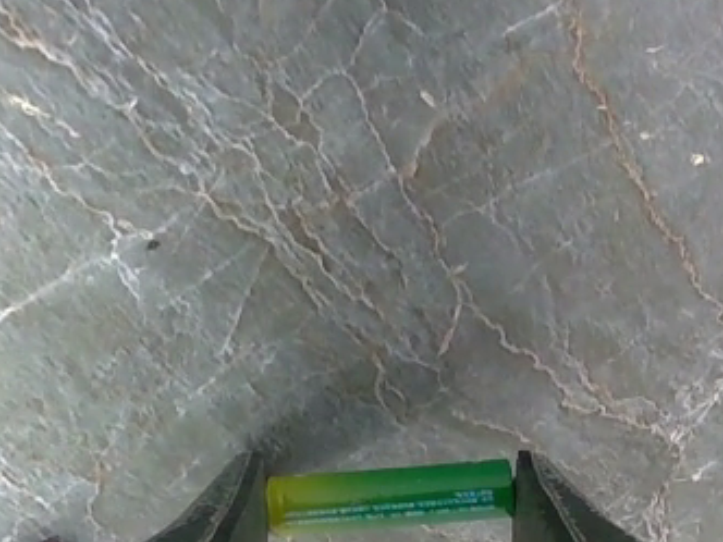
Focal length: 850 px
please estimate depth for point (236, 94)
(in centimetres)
12.7 centimetres
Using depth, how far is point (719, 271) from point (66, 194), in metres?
0.119 metres
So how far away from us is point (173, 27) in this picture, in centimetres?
12.2 centimetres
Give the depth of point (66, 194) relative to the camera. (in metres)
0.126 metres
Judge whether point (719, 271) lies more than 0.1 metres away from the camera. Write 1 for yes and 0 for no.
1
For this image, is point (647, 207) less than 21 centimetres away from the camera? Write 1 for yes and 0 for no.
1
